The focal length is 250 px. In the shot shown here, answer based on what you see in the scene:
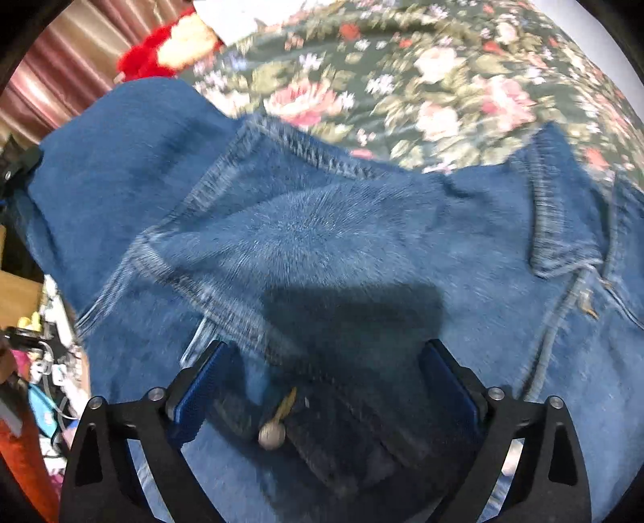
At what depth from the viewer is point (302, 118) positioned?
0.166 m

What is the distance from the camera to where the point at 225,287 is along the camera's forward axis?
0.119m

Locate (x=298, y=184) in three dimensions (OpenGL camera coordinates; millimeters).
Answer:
(-14, 48, -131)

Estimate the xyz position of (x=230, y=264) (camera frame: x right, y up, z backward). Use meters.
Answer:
(-0.048, 0.003, -0.119)

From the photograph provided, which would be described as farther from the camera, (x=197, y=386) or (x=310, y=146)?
(x=310, y=146)

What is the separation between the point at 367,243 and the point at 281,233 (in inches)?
1.64

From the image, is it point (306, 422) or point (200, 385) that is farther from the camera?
point (306, 422)

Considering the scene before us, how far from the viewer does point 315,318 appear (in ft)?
0.375

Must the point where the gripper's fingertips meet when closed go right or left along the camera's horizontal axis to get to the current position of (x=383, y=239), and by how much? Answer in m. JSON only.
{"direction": "right", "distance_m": 0.027}

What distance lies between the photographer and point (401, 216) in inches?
4.63

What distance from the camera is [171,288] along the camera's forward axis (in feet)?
0.398

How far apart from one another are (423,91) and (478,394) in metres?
0.208

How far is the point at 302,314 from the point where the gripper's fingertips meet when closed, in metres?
0.024

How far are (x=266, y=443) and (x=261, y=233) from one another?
0.107 m

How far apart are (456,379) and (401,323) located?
0.128 feet

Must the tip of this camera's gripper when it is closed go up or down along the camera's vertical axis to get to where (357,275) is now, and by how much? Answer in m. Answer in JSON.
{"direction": "up", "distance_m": 0.035}

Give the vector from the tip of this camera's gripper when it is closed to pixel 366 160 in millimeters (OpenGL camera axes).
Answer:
(24, 103, -9)

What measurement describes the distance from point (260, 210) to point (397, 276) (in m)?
0.077

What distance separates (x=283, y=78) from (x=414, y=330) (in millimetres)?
225

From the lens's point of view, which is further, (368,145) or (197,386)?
(368,145)

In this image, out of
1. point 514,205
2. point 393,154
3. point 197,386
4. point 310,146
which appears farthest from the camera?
point 393,154

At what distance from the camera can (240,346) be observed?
0.381ft

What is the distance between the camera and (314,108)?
0.165 metres

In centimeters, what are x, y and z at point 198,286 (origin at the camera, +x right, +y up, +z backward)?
(-6.7, -0.8, -12.0)

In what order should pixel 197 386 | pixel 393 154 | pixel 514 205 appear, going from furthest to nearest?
pixel 393 154 > pixel 514 205 > pixel 197 386

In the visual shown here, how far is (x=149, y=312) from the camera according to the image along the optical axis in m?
0.121

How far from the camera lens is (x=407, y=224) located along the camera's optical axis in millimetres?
117
